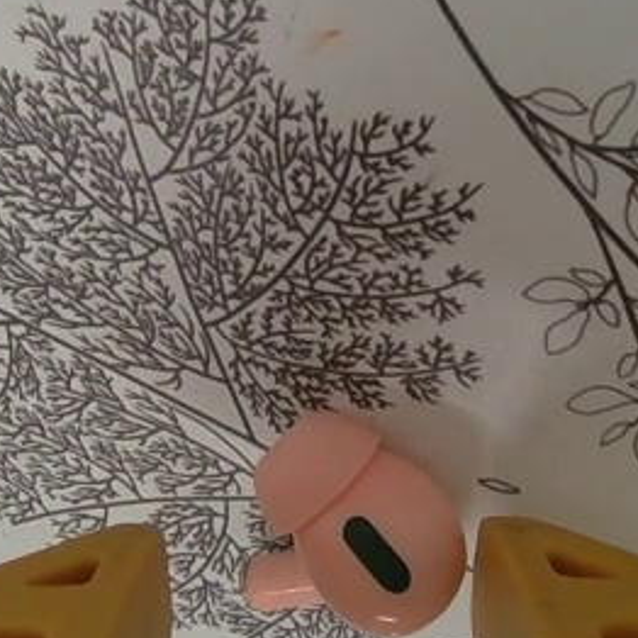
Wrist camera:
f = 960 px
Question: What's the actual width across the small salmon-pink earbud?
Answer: 2.0 centimetres

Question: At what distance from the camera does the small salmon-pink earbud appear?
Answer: 8.9 centimetres

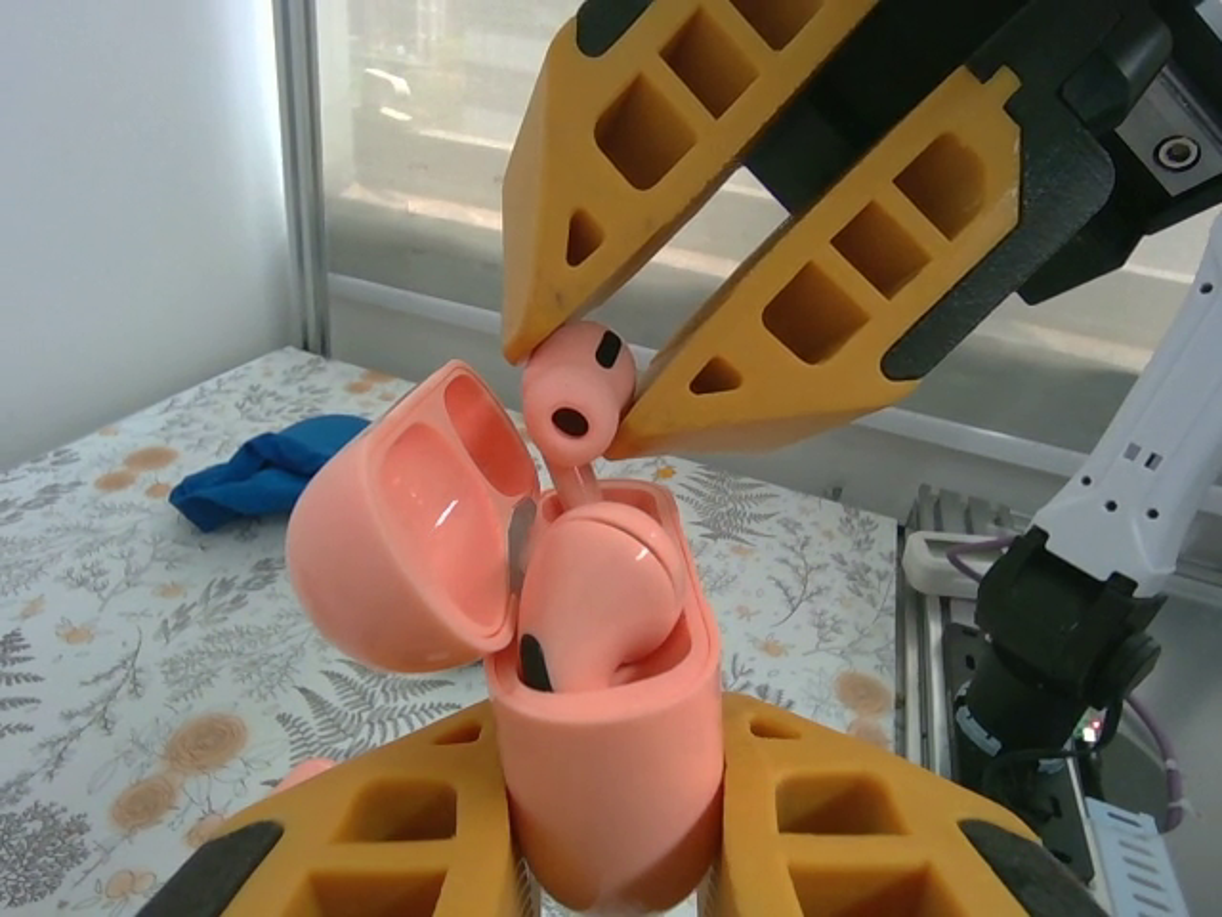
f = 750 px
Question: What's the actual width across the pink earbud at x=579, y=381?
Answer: 1.2 centimetres

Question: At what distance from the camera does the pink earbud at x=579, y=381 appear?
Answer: 9.1 centimetres

